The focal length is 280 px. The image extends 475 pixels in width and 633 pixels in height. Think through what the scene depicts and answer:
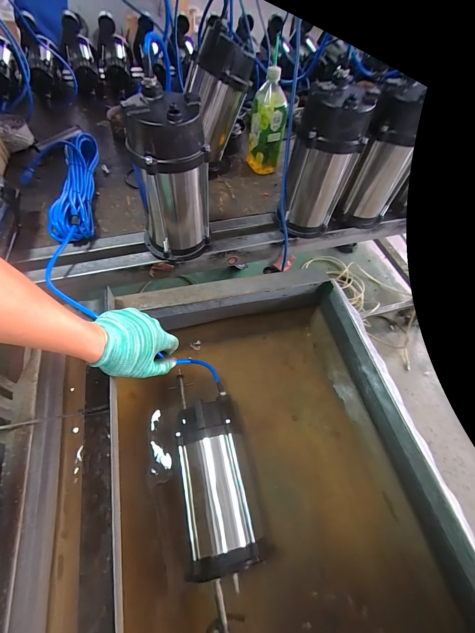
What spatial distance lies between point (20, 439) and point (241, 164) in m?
0.772

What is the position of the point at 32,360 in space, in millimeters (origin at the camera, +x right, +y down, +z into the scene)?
(-327, 71, 441)

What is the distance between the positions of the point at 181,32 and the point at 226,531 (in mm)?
1413

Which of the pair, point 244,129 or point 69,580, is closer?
point 69,580

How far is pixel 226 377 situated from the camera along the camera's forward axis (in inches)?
24.77

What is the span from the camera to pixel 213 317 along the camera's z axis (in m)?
0.592

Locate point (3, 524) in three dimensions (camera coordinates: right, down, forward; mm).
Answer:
(-288, 255, 339)

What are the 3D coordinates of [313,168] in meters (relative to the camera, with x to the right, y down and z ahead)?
(0.145, -0.281, 0.524)

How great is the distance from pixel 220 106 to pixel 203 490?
0.784 meters

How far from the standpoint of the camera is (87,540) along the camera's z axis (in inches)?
13.05

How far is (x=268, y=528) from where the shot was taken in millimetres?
508

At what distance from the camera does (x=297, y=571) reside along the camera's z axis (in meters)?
0.468

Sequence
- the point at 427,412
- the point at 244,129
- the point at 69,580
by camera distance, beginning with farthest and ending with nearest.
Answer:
1. the point at 427,412
2. the point at 244,129
3. the point at 69,580

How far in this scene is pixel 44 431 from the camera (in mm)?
418

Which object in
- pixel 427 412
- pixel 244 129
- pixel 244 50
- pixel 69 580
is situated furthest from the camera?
pixel 427 412

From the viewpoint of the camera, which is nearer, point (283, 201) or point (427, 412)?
point (283, 201)

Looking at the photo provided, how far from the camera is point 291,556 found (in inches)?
18.94

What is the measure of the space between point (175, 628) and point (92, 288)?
0.577 m

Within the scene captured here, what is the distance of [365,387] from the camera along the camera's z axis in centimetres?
51.8

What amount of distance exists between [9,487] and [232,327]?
1.449 ft

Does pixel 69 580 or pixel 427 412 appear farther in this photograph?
pixel 427 412

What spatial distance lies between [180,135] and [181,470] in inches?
20.85

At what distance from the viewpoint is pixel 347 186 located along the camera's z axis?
0.619 m
